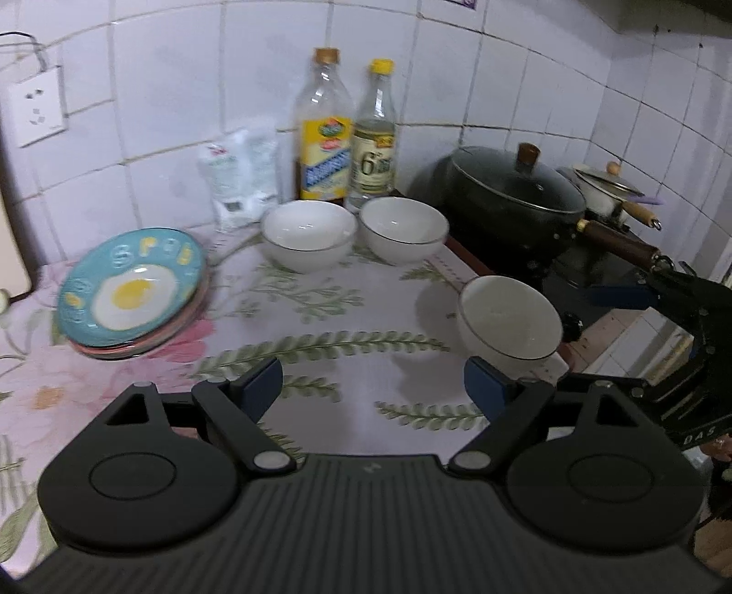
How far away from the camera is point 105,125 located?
0.319 m

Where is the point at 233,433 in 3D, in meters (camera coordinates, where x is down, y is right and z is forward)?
(0.035, -0.030, 0.068)

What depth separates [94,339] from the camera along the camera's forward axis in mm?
260

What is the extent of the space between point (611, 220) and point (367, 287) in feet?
2.248

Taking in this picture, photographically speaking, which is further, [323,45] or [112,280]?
[323,45]

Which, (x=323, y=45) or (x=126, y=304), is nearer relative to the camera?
(x=126, y=304)

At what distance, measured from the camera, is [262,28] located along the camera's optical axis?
0.348 metres

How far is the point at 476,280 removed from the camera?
1.168 feet

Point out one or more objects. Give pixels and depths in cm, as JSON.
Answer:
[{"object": "white bag", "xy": [243, 178], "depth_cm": 44.4}, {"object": "small pot", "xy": [604, 192], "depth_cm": 64.3}, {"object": "floral counter", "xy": [348, 320], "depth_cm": 37.5}, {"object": "lidded black wok", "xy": [513, 192], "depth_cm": 44.7}]

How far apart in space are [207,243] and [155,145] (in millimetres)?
165

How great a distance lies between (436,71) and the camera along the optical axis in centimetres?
51.2

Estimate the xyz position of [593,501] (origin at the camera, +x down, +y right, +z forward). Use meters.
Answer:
(0.037, 0.038, 0.039)

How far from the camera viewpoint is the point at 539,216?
436mm

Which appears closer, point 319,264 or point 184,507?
point 184,507

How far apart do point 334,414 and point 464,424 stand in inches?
4.75

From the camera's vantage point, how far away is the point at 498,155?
0.535m

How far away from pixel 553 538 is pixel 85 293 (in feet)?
1.526

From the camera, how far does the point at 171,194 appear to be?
1.438 ft
